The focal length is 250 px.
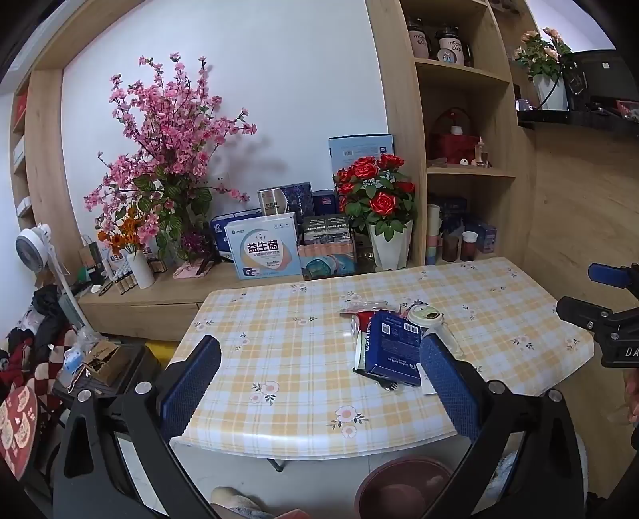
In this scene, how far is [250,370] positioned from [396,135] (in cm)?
96.4

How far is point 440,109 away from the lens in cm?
84.3

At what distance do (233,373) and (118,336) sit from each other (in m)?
1.241

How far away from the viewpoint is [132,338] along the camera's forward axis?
3.588 feet

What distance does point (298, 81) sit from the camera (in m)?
0.869

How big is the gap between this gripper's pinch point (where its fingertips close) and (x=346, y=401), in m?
0.378

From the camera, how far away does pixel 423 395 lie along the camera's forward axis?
1.325 ft

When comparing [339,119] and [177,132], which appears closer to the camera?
[177,132]

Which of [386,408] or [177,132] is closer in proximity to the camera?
[386,408]

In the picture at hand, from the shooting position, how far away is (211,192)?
1.059m

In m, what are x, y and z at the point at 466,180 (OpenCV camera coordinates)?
(0.731, -0.418, 1.001)

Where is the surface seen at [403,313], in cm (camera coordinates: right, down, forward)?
(21.8, 12.2, 59.3)

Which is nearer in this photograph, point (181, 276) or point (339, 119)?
point (339, 119)

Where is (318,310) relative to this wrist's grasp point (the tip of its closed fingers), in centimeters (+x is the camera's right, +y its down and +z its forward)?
(0.1, 9.4, 57.8)

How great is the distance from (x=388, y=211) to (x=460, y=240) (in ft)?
1.491

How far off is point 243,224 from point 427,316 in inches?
27.66

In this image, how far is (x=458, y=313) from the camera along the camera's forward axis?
1.947 ft

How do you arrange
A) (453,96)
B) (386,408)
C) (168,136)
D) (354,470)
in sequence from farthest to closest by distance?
1. (453,96)
2. (168,136)
3. (354,470)
4. (386,408)

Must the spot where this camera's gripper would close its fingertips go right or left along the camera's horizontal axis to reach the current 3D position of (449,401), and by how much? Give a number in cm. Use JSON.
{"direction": "right", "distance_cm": 5.3}

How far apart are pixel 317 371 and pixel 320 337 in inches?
4.28

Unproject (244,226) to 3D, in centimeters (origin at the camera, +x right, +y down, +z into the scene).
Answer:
(-27.5, -14.8, 88.8)

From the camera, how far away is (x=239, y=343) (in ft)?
1.996

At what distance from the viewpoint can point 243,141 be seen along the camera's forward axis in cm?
100.4

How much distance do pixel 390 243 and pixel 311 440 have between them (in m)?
0.665

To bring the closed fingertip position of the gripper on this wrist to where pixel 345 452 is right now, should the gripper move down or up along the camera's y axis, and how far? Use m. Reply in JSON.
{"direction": "down", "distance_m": 0.294}

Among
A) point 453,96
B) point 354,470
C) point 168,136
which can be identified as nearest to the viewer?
point 354,470

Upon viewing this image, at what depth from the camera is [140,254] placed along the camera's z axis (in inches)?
39.30
